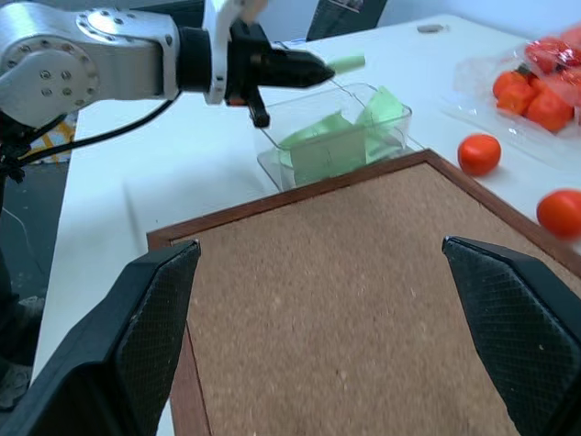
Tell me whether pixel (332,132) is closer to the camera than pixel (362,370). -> no
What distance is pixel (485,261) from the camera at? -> about 3.3 inches
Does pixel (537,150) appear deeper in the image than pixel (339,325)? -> yes
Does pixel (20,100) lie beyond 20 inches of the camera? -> no
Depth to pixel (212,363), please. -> about 8.6 inches
